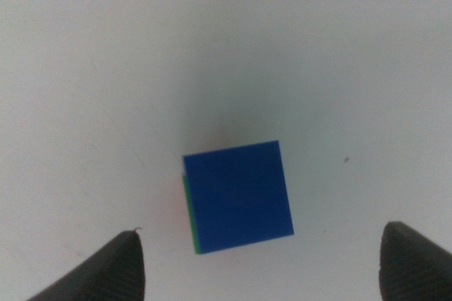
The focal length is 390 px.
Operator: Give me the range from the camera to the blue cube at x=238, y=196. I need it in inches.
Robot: Along the camera's viewing axis, the blue cube at x=238, y=196 is 7.1 inches out.
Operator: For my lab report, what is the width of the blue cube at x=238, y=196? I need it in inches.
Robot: The real width of the blue cube at x=238, y=196 is roughly 1.8 inches.
